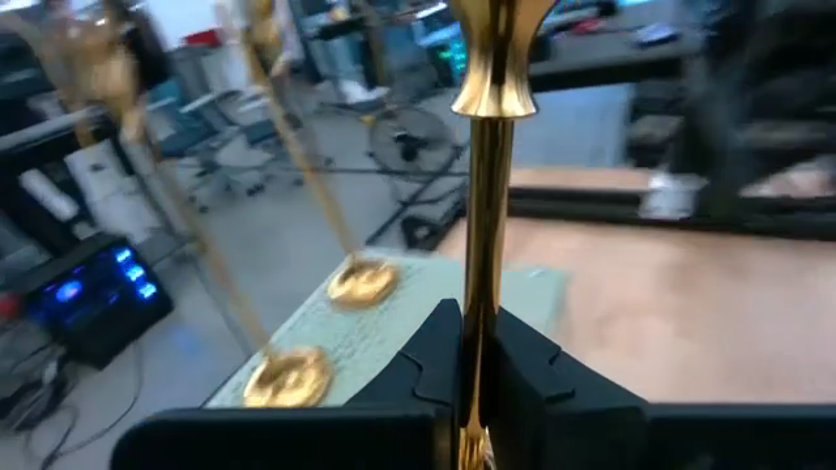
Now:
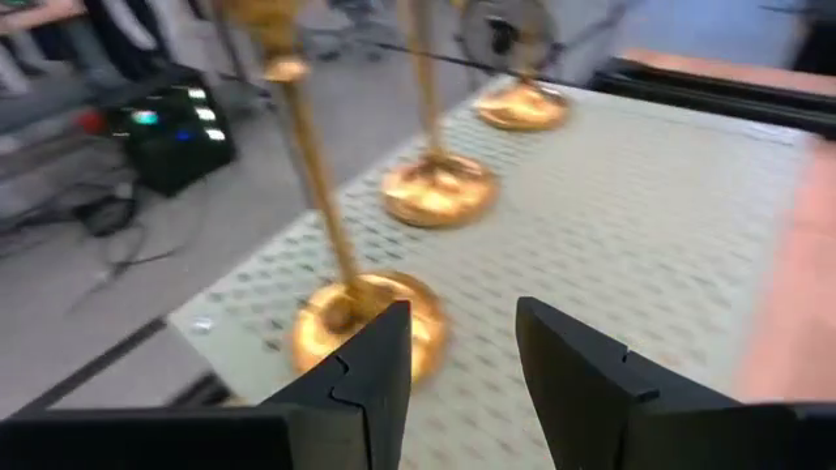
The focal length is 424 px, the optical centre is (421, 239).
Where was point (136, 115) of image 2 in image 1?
[57, 292]
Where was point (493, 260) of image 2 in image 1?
hidden
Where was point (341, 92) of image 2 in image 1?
[271, 221]
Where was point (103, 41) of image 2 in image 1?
[18, 224]
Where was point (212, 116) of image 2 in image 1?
[141, 272]
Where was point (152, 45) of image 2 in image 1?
[74, 213]
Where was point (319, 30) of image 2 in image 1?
[243, 168]
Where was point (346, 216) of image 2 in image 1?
hidden
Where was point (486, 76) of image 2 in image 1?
[403, 181]
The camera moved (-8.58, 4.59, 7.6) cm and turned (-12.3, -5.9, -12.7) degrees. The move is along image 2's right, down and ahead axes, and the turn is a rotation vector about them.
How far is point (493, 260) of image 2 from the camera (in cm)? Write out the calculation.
In image 1: hidden, so can't triangulate
Depth ≈ 20.7 cm
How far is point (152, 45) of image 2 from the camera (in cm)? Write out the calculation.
In image 1: (74, 213)
Lens distortion: small
Corrected for the turn = (74, 213) rotated by (12.3, 5.9, 12.7) degrees = (148, 54)
Disparity in y = 54 − 45 = 9 px, too small to triangulate
Depth ≈ 224.0 cm
